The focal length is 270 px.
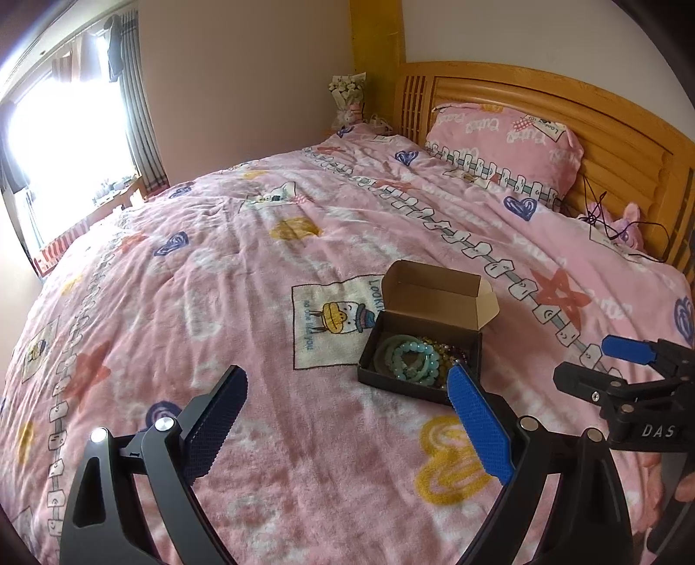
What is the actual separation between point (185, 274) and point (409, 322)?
49.3 cm

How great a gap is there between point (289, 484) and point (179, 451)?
24.5 cm

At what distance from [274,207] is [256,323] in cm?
45.5

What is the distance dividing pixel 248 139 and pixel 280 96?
388 millimetres

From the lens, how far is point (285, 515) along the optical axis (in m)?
0.218

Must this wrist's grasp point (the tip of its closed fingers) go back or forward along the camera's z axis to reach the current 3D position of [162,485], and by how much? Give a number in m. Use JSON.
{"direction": "back", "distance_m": 0.085}

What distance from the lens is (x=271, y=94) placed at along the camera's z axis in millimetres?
1386

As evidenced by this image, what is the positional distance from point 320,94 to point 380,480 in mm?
2082

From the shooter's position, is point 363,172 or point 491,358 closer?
point 491,358

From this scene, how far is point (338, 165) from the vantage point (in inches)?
38.38

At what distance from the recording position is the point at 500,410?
7.8 centimetres

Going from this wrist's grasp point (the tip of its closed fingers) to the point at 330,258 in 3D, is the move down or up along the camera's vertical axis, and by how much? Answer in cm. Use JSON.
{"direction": "up", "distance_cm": 11.7}

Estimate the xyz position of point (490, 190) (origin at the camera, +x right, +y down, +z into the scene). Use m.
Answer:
(0.463, -0.349, 0.714)

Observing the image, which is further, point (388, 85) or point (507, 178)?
point (388, 85)

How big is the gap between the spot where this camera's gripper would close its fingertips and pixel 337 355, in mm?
239

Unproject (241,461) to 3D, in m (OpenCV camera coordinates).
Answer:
(-0.127, 0.197, 0.265)

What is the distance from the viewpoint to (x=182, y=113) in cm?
121.8

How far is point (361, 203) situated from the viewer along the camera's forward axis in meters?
0.692

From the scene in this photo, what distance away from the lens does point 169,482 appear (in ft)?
0.154

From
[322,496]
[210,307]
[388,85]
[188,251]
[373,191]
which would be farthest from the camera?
[388,85]

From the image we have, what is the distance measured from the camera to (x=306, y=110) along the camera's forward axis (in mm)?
1535

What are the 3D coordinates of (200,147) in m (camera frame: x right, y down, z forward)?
(-1.010, -1.054, 1.436)

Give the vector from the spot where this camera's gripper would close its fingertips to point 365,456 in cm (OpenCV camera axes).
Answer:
(2.3, 14.3, 13.3)

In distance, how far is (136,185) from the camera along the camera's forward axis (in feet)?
5.039

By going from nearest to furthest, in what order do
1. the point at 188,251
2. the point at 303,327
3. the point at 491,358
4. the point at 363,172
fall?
the point at 491,358, the point at 303,327, the point at 188,251, the point at 363,172

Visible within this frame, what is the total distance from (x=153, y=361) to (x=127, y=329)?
0.145m

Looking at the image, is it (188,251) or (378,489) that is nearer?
(378,489)
